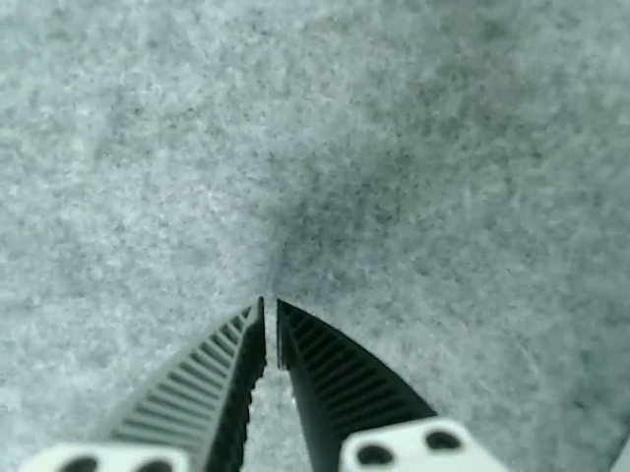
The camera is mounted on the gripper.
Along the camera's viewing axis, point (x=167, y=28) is 0.116 m out.
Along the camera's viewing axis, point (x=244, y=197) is 0.126 m out.
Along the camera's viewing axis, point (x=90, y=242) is 0.129 m out.
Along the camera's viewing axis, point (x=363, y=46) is 0.117 m out.
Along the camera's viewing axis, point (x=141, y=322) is 0.135 m out.
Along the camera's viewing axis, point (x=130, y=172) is 0.124 m out.
